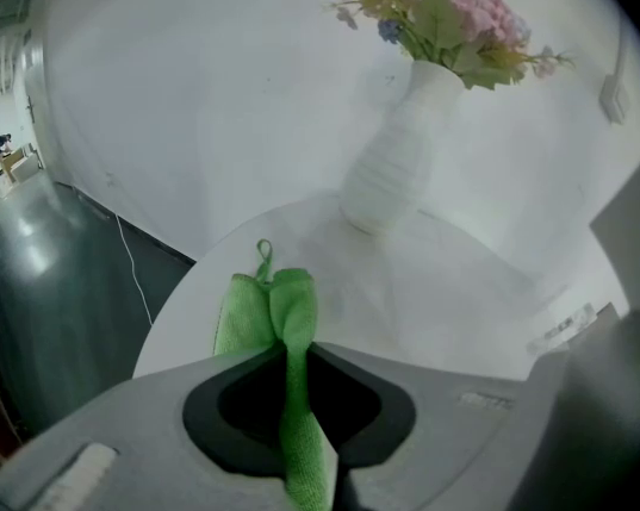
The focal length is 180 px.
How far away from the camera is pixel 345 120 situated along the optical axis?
12.60 inches

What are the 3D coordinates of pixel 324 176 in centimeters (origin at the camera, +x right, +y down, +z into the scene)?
(1.4, -18.7, 40.8)

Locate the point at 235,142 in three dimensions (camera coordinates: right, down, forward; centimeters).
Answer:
(-21.2, -29.8, 38.7)

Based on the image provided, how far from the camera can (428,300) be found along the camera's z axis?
7.49 inches

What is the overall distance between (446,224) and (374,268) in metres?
0.317

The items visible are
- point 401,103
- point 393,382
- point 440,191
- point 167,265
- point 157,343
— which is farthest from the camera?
point 167,265

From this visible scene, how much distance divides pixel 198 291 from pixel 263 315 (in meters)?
0.057

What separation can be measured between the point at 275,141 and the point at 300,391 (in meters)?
0.459

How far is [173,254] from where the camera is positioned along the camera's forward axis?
89.2cm

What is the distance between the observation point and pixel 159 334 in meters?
0.085

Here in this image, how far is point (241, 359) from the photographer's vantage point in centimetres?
7.7

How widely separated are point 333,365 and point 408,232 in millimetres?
259

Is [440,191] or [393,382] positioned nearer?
[393,382]

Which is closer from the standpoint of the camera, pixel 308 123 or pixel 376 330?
pixel 376 330

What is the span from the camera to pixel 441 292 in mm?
208

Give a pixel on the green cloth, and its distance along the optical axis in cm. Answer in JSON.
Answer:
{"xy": [278, 311], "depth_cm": 10.4}

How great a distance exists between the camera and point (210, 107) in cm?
33.0

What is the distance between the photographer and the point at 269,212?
20.1 cm
